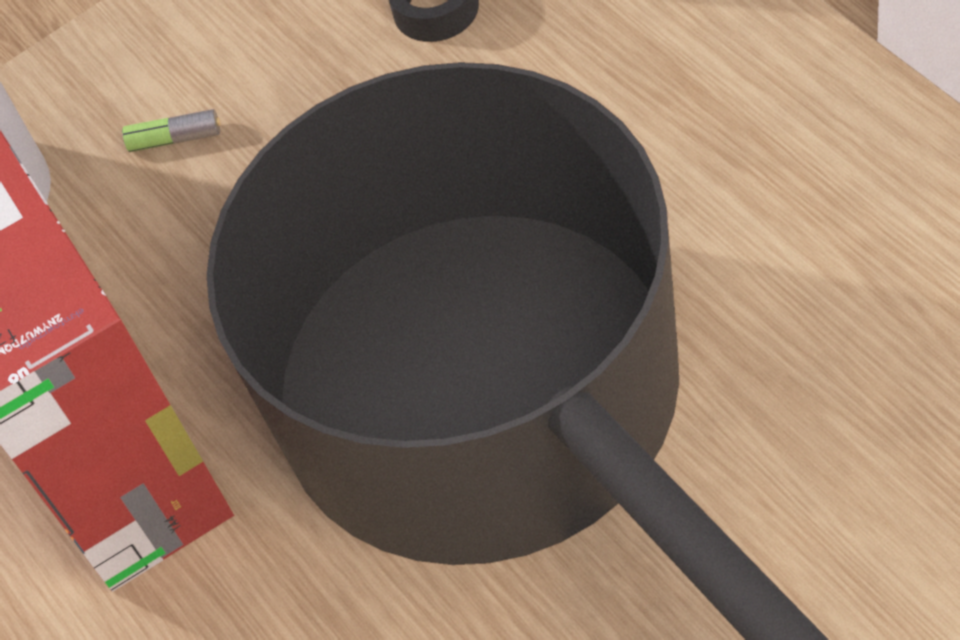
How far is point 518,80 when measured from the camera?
33.37 inches

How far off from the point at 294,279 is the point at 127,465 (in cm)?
14.3

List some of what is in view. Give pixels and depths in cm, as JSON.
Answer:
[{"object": "pot", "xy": [468, 320], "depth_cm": 90.9}]

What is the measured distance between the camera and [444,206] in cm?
93.4

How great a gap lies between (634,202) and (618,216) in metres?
0.031

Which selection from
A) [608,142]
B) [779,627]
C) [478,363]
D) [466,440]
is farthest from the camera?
[478,363]

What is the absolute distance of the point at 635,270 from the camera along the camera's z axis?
35.68 inches

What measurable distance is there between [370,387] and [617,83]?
0.216 m

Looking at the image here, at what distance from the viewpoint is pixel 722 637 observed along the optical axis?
80.4 centimetres

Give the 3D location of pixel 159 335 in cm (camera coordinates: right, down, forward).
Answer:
(-16.1, 0.8, 93.8)

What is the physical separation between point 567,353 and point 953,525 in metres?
0.195

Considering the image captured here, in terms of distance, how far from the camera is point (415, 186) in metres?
0.918

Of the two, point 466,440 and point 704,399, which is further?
point 704,399

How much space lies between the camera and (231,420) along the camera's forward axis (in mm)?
904

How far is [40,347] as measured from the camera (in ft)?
2.400

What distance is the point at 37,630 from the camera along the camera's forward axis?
85.8cm

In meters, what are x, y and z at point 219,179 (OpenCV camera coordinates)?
(-0.137, -0.074, 0.987)

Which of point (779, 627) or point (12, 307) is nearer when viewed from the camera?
point (779, 627)
